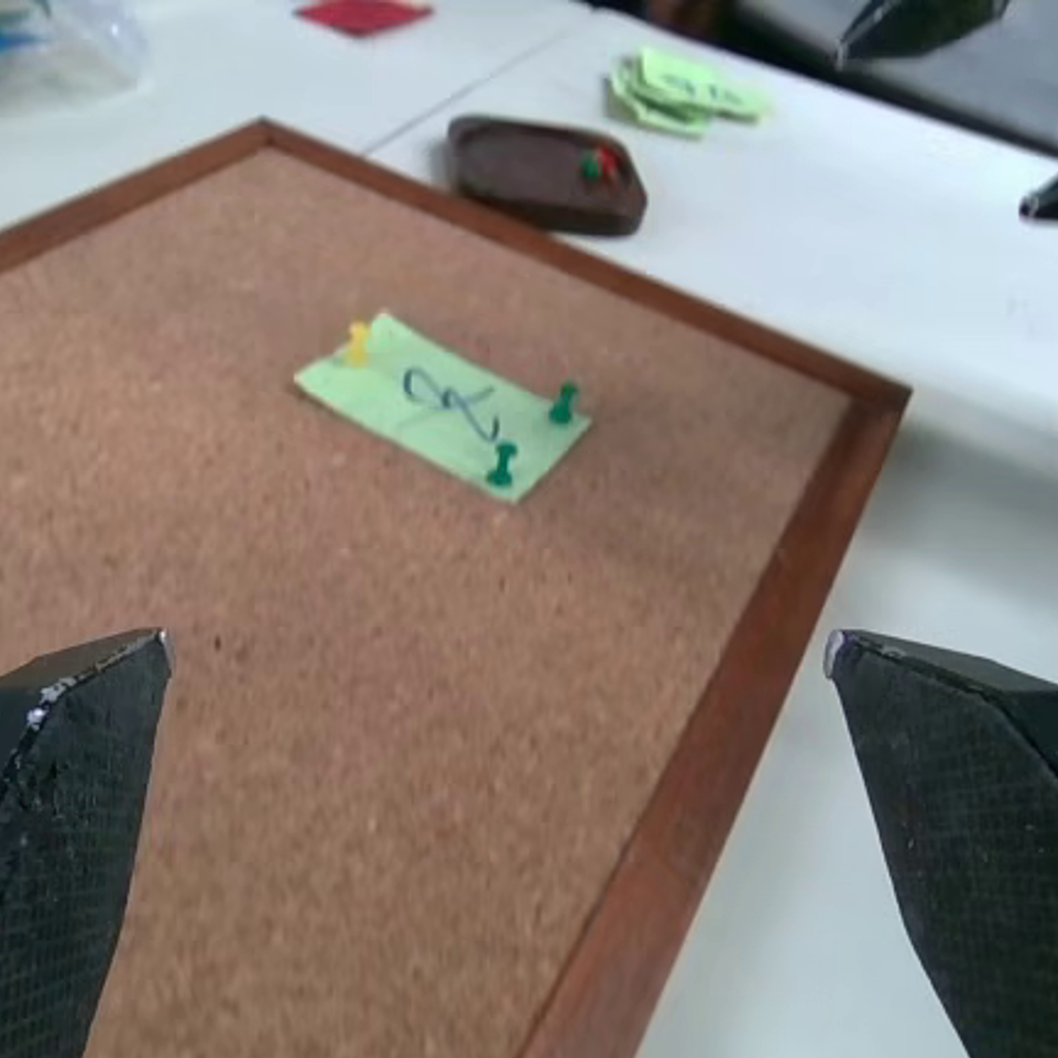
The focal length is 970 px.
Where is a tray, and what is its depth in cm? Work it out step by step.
Position in the image: (547, 172)
Edge pixels: (445, 160), (645, 193)
Size in pixels = sqrt((645 - 445)^2 + (193 - 160)^2) = 203 px
Physical size: about 9.2 cm
Distance = focal length * physical size / size in pixels = 970 * 9.2 / 203 = 44.0 cm
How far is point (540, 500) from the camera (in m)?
0.277
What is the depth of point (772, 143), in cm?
53.1
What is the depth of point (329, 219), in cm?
37.6
